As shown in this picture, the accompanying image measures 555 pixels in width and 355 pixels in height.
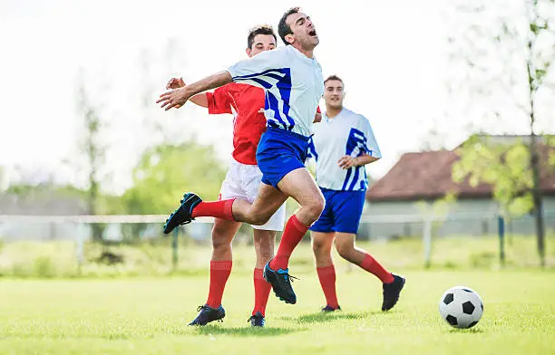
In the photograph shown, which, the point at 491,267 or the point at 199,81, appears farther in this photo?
the point at 491,267

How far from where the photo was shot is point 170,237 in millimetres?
43219

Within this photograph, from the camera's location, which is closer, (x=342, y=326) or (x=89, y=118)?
(x=342, y=326)

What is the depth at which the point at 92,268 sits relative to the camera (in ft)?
128

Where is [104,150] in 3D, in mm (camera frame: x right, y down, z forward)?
(-8731, -1352, 79875)

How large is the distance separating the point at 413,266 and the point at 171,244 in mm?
6561

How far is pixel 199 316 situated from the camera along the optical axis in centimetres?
1338

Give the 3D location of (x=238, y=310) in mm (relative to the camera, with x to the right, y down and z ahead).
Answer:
(-444, 1495, 17781)

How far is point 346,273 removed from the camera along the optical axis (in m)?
39.4

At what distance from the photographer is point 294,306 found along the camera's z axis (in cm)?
1887

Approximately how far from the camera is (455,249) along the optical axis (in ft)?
170

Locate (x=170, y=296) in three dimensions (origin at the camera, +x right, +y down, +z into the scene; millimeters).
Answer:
(-1636, 1831, 24266)

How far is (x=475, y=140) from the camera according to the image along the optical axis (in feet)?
154

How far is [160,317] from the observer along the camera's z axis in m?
15.2

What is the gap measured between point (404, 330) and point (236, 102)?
2845 mm

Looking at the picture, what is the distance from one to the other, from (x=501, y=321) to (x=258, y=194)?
259 centimetres

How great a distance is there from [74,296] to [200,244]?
20181 millimetres

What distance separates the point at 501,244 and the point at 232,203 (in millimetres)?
31505

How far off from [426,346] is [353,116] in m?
8.47

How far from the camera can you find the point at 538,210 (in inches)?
1921

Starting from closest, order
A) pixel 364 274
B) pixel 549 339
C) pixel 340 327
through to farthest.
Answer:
pixel 549 339 → pixel 340 327 → pixel 364 274

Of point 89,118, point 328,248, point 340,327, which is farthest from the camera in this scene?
point 89,118

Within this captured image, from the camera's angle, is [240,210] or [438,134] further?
[438,134]
